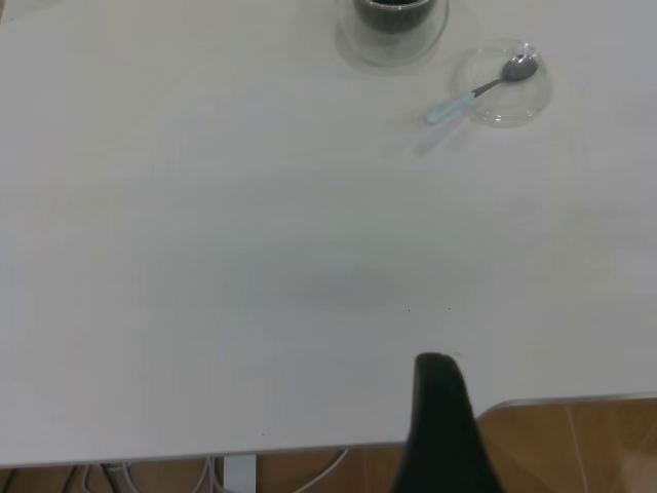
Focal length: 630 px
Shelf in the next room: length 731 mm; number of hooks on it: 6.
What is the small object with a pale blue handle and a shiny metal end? A spoon
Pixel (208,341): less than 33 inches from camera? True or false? True
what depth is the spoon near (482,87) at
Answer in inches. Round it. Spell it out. Twenty-three inches
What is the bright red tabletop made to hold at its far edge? The tabletop is white, not red; it holds glassware there.
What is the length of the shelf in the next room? 731 mm
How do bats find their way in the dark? Many bats make high-pitched calls and listen for the echoes that bounce back.
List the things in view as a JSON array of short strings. ["white table", "spoon", "clear glass saucer", "clear glass dish with a dark round item", "brown floor", "cables", "dark gripper finger"]
